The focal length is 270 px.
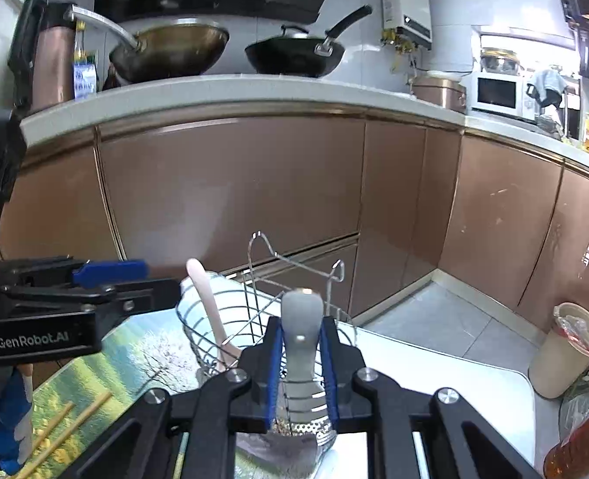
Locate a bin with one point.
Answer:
(564, 351)

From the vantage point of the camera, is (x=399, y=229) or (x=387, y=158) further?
(x=399, y=229)

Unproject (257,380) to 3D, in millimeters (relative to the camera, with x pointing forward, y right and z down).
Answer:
(78, -12, 46)

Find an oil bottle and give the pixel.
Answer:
(582, 442)

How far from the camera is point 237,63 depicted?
843 mm

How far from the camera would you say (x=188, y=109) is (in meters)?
0.369

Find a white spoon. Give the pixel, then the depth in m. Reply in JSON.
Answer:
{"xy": [301, 343], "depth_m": 0.108}

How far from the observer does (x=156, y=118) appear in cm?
34.7

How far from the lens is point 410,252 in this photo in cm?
92.0

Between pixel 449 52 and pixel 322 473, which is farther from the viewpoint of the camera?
pixel 449 52

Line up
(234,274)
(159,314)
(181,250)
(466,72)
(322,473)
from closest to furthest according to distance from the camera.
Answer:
1. (322,473)
2. (159,314)
3. (181,250)
4. (234,274)
5. (466,72)

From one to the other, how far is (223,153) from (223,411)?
1.427 feet

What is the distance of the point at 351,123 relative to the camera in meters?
0.556

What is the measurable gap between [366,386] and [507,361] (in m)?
1.071

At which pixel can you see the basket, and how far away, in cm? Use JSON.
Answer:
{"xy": [235, 320], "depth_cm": 36.2}

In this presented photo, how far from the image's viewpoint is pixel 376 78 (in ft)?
3.945

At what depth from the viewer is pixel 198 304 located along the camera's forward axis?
15.38 inches

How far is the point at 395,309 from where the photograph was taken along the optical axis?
40.12 inches

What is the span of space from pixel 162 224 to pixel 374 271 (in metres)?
0.644

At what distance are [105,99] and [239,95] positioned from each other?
222 mm

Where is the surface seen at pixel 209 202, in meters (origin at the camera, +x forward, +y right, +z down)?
(0.457, -0.151, -0.066)
